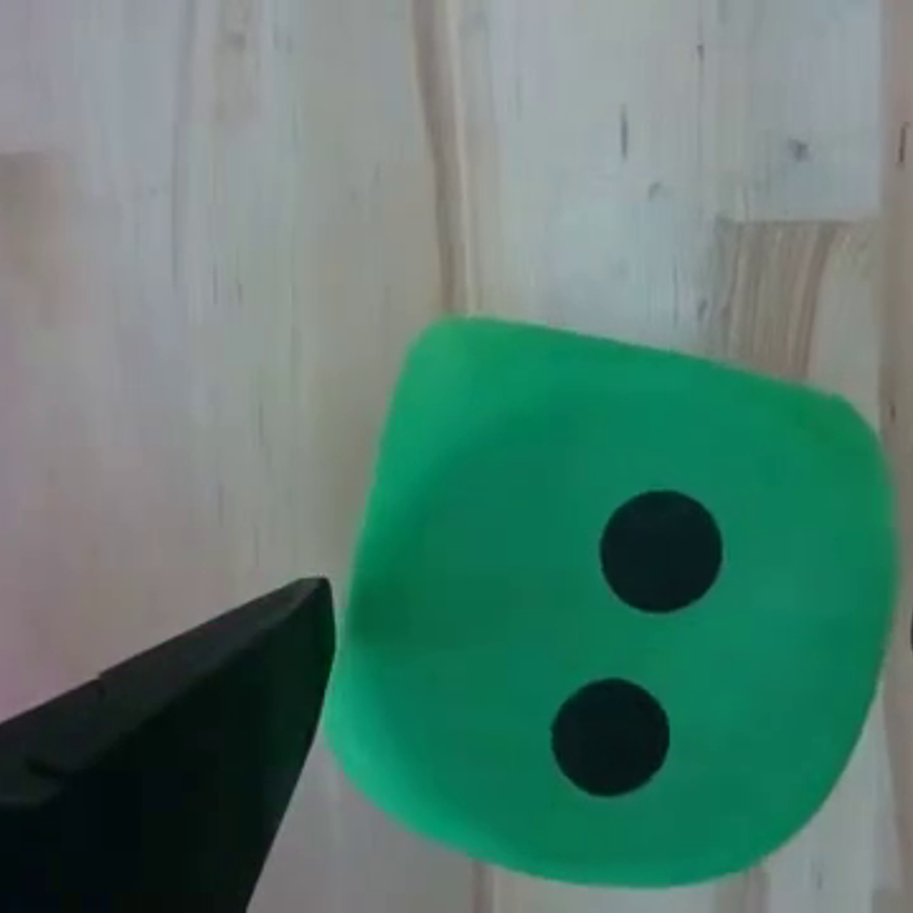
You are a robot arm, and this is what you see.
What lateral offset do the fingertips have to make up to be aligned with the green die?
Left 0.2 centimetres
How far up or down in the gripper frame must the TCP shift to be aligned with the green die?
Down 0.4 centimetres
Please tell me the depth of the green die as seen from the camera.
(A) 6.7 centimetres (B) 18.5 centimetres (C) 4.0 centimetres (D) 11.1 centimetres
(D)
